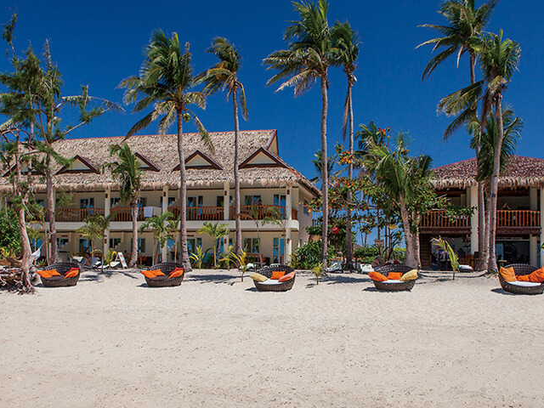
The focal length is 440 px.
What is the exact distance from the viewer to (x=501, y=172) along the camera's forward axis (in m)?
16.9

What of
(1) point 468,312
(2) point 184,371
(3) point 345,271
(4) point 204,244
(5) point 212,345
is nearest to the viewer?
(2) point 184,371

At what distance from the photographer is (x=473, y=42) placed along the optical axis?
15174 mm

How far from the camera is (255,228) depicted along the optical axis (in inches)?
854

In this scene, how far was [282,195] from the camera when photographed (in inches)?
911

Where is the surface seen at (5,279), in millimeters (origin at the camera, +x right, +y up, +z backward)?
(-8145, -2300, -13712)

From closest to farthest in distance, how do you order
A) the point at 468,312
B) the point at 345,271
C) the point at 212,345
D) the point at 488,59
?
the point at 212,345
the point at 468,312
the point at 488,59
the point at 345,271

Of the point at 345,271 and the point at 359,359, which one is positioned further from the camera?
the point at 345,271

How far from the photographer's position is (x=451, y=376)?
6.03m

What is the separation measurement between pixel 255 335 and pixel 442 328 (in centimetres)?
354

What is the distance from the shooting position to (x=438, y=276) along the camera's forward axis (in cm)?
1605

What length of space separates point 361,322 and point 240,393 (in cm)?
404

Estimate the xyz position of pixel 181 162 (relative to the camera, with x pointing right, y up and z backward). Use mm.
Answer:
(-3693, 1682, -18207)

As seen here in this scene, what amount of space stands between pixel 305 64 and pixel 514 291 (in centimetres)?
981

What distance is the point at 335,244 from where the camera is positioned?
68.6ft

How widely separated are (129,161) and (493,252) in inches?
568

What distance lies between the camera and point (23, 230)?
1429 cm

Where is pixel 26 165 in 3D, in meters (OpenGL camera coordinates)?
(-9.01, 1.42, -16.47)

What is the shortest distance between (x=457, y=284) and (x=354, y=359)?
8.36m

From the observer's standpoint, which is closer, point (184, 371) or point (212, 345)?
point (184, 371)

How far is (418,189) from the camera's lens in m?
15.9

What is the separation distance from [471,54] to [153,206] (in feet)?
56.4

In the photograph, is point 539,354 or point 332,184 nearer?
point 539,354
